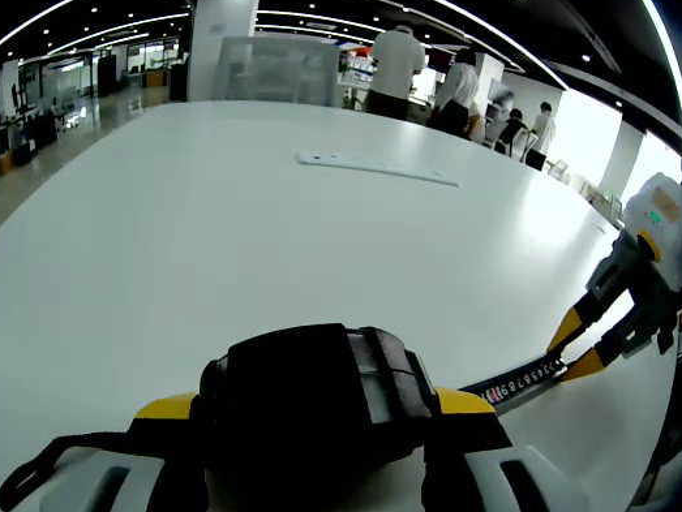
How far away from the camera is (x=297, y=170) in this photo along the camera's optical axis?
0.350 metres

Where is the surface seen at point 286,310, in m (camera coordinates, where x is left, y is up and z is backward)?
(0.036, -0.036, -0.178)

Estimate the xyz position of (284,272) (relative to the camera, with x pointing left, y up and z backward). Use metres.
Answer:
(0.042, -0.013, -0.203)

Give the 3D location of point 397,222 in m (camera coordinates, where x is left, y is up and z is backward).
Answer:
(-0.060, 0.036, -0.292)

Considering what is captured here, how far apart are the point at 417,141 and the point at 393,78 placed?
1.601 m

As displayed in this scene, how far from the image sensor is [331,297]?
193mm

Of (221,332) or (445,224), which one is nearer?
(221,332)

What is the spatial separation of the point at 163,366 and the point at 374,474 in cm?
13.0

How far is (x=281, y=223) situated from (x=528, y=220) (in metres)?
0.412

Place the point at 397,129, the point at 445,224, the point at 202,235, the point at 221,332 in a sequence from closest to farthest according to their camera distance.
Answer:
the point at 221,332
the point at 202,235
the point at 445,224
the point at 397,129

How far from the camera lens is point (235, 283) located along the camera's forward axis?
186 millimetres

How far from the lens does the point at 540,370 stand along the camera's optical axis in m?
0.165

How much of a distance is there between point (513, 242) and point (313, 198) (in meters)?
0.266

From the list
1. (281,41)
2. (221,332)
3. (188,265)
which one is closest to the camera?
(221,332)

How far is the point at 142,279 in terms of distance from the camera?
0.168 m

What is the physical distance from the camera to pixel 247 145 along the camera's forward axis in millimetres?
403

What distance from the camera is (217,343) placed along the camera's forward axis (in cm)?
14.7

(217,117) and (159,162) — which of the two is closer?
(159,162)

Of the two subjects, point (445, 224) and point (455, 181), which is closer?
point (445, 224)

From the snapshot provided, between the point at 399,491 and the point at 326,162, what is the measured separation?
15.41 inches

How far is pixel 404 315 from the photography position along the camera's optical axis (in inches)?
7.57

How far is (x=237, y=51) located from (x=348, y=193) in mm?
1047

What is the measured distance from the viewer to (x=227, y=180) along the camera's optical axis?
30.2cm
